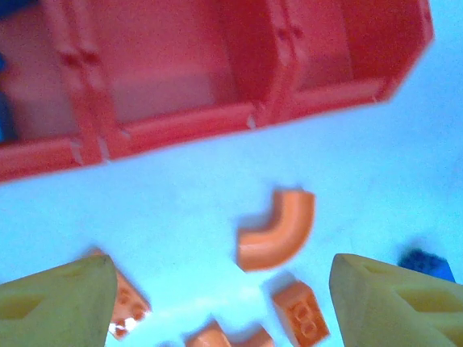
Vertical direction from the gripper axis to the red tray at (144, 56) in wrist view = Up.
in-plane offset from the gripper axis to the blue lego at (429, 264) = Right 20.3 cm / down 15.7 cm.
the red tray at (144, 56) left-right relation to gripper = Left.
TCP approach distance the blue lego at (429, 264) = 15.9 cm.
